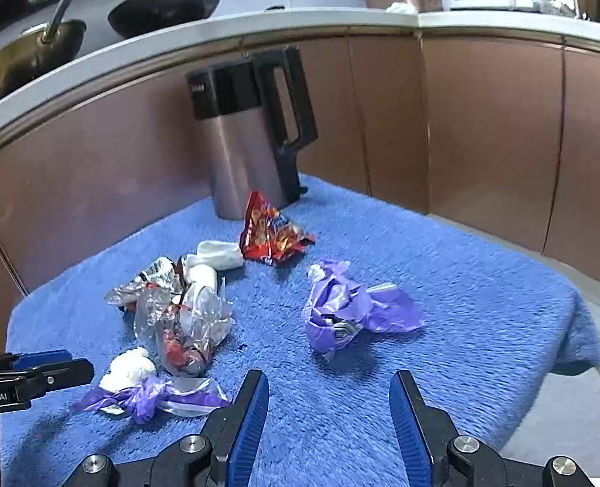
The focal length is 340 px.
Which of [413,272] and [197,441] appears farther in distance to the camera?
[413,272]

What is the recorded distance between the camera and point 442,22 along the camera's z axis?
0.783 metres

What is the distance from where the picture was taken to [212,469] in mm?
65

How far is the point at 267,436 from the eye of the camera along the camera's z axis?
0.657 ft

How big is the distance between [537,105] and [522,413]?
84.7 cm

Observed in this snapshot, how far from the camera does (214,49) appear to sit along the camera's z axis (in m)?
0.568

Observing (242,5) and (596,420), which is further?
(242,5)

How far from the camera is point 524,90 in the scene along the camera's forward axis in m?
0.699

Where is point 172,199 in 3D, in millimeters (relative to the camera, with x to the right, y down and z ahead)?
(-244, -90, 617)

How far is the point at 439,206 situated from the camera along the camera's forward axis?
1.129m

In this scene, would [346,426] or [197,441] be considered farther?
[346,426]

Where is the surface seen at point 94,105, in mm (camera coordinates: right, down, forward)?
(-352, -248, 469)

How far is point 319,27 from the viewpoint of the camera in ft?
2.246

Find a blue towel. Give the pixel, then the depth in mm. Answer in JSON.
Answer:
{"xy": [377, 271], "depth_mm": 339}

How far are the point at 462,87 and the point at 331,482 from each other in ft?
3.387

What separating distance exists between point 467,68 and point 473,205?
1.485ft

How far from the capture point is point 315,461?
6.98 inches

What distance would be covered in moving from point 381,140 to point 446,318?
767 millimetres
